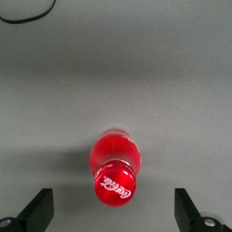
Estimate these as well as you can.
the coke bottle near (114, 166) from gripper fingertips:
25 millimetres
